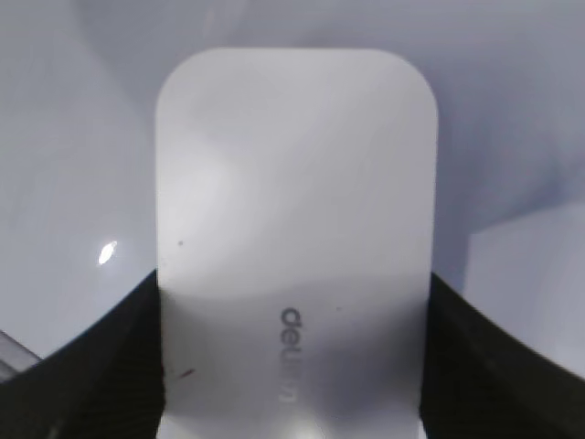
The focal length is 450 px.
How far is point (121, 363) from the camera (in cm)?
7.7
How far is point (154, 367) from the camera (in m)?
0.10
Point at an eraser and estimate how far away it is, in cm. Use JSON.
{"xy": [292, 210], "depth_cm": 9.4}
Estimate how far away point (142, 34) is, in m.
0.14
